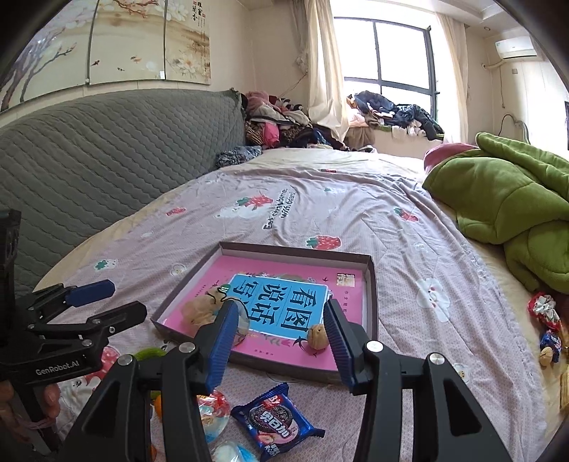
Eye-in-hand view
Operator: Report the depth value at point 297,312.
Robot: 30.6 centimetres.
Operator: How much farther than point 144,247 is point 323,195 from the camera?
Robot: 18.4 centimetres.
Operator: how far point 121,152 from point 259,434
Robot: 100.1 centimetres.
